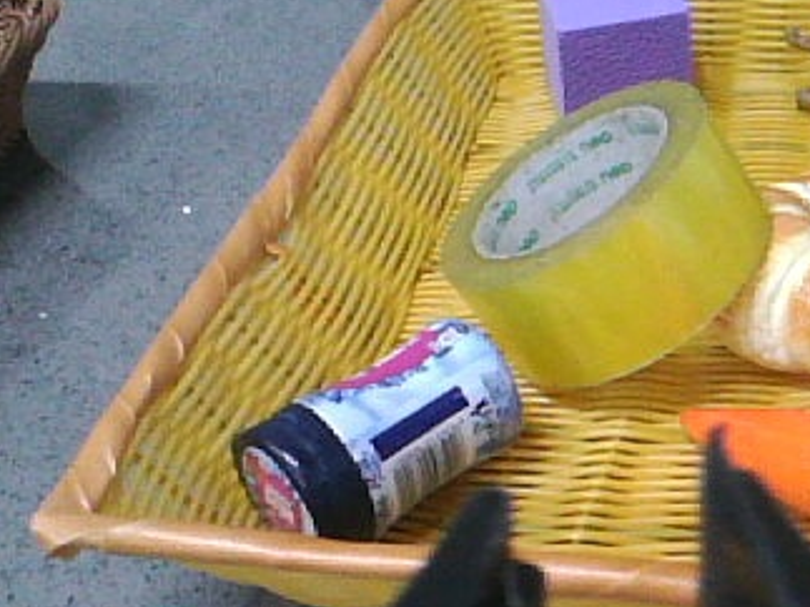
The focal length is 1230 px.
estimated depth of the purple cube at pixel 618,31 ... 53.7cm
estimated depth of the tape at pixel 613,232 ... 39.2cm
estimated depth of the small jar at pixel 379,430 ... 36.9cm
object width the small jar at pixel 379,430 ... 4.3cm
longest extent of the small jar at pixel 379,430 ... 8.6cm
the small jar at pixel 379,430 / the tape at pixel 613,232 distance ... 9.4cm
